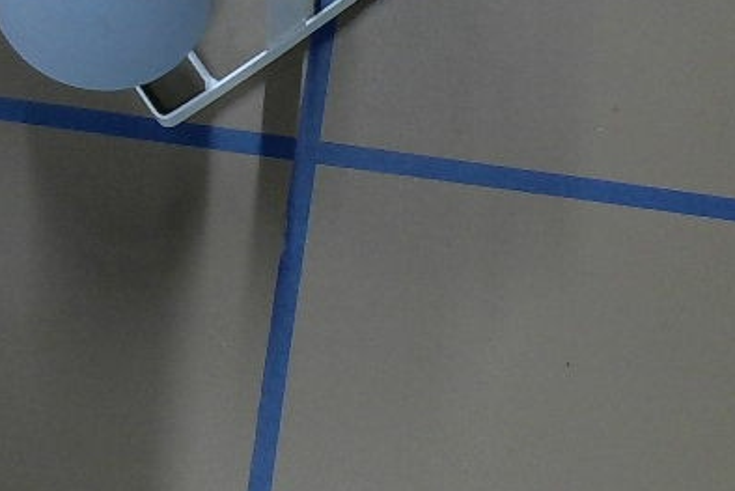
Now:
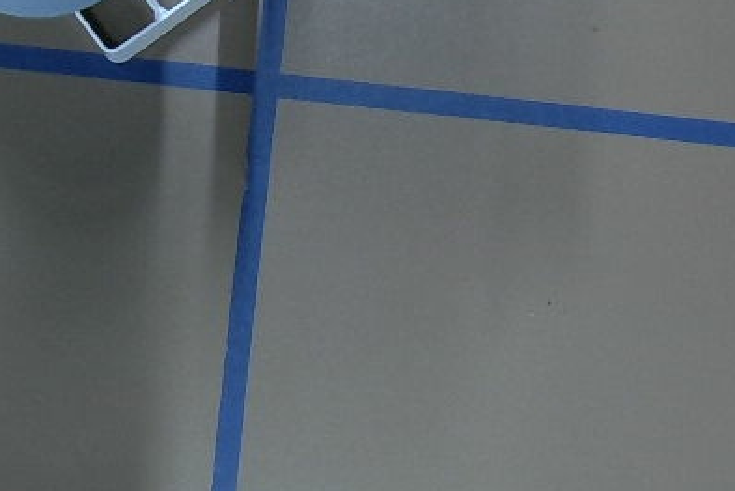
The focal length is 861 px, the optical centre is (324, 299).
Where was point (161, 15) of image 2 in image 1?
[211, 86]
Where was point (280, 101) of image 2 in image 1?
[319, 167]
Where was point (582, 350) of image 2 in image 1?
[597, 409]
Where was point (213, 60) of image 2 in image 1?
[257, 127]
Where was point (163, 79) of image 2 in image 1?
[209, 143]
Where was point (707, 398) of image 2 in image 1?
[714, 459]
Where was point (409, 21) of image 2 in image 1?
[441, 96]
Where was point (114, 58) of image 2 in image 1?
[165, 123]
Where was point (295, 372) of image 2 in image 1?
[325, 423]
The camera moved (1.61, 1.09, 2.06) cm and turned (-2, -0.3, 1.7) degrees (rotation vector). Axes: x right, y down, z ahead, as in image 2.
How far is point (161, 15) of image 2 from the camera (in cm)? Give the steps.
In image 1: (211, 86)
Lens distortion: small
Without the rotation = (211, 86) rotated by (2, 0.3, -1.7) degrees = (208, 57)
Disparity in x = 208 - 161 = 47 px
Pixels from centre = 208 - 324 = -116 px
Depth = (focal length · move right - pixels from centre · move ahead) / disparity = (861 · 1.61 - (-116) · 2.06) / 47 = (1386.21 - (-238.96)) / 47 = 1625.17 / 47 = 34.6 cm
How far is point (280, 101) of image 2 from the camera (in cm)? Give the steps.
In image 1: (319, 167)
Lens distortion: small
Without the rotation = (319, 167) rotated by (2, 0.3, -1.7) degrees = (319, 136)
Disparity in x = 319 - 280 = 39 px
Pixels from centre = 319 - 324 = -5 px
Depth = (focal length · move right - pixels from centre · move ahead) / disparity = (861 · 1.61 - (-5) · 2.06) / 39 = (1386.21 - (-10.3)) / 39 = 1396.51 / 39 = 35.8 cm
